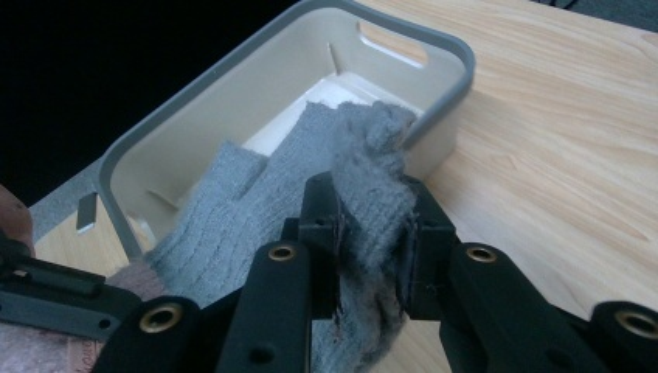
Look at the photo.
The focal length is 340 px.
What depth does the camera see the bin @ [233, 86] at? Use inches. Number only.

12.7

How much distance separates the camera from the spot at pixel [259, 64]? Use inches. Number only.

12.9

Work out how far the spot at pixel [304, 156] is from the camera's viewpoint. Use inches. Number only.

5.0

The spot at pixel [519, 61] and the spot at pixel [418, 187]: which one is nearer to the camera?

spot at pixel [418, 187]

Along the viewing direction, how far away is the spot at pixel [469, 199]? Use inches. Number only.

10.6

